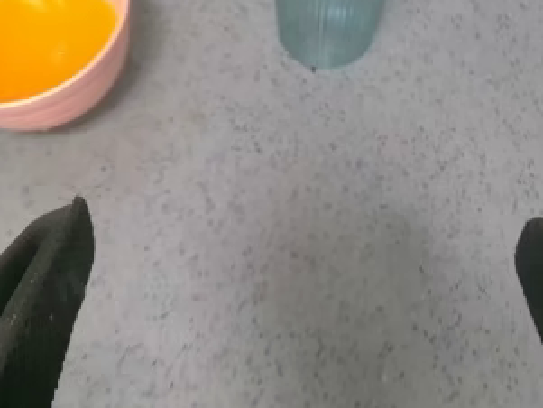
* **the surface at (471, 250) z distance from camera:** 0.375m
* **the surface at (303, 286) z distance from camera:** 0.367m
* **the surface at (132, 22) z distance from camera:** 0.462m
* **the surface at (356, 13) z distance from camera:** 0.390m
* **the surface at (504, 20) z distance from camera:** 0.453m
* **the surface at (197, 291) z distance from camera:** 0.367m
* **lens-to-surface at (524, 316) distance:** 0.356m
